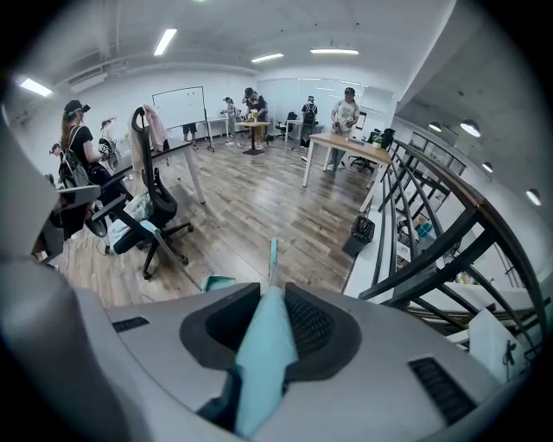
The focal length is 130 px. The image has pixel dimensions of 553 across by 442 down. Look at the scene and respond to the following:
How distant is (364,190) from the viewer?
2045 mm

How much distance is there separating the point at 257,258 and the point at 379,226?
1.409m

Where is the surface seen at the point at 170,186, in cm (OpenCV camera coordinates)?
(-179.7, -56.4, 184.3)

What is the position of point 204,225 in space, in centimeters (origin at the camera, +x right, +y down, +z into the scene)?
(-76.2, 6.3, 129.0)

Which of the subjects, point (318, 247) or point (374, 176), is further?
point (374, 176)

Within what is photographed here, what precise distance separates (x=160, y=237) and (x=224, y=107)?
5983 mm

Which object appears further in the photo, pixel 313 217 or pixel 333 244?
pixel 313 217

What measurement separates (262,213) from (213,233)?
562 mm

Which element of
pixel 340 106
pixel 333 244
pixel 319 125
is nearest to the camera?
pixel 333 244

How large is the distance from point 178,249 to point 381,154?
242.1 centimetres

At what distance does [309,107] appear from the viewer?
280.2 cm

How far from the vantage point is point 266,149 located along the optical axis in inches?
129.01

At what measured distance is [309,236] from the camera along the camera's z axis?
1271 mm

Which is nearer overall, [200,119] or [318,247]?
[318,247]

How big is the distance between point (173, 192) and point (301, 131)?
3607mm

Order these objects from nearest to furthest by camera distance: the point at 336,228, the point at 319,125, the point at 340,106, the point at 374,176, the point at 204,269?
the point at 204,269 → the point at 336,228 → the point at 340,106 → the point at 374,176 → the point at 319,125

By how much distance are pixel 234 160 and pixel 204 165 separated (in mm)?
661

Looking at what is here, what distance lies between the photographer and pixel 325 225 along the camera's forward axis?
1.382 m

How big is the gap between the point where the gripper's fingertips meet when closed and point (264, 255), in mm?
1028

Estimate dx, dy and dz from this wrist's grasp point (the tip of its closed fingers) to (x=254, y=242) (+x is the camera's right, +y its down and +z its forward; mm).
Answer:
(-191, 154, 1080)

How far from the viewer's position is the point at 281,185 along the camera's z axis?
1.931m

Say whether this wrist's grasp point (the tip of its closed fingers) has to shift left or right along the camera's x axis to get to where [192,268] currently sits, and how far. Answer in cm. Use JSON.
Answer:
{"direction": "left", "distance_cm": 69.6}

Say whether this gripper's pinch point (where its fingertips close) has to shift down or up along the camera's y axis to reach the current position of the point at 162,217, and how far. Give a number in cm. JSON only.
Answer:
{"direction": "up", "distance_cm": 6.6}

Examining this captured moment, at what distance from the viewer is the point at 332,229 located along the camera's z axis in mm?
1355

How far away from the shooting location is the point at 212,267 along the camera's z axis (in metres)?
0.983

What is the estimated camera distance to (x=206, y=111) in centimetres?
367.1

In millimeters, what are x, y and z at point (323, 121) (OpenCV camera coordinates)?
(1610, -3333, 3649)
